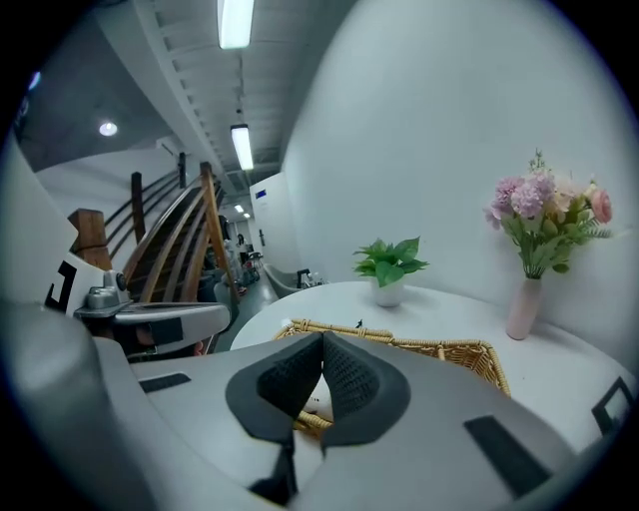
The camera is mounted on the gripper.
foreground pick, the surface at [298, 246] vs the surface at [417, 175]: the surface at [417, 175]
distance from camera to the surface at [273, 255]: 3.030 metres
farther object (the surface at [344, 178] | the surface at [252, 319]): the surface at [344, 178]
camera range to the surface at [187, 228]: 1.357 metres
